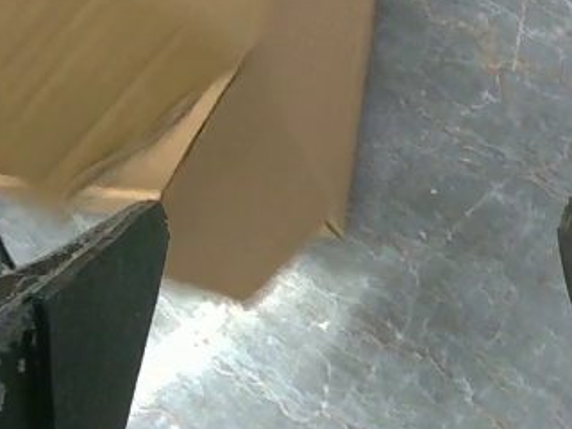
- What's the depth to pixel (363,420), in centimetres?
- 36.9 centimetres
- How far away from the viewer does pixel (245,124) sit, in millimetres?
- 178 millimetres
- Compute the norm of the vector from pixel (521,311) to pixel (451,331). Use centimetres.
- 3.9 centimetres
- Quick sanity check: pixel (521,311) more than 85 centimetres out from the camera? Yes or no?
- no
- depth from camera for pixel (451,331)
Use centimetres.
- 37.4 centimetres
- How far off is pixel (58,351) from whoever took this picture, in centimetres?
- 10.6 centimetres
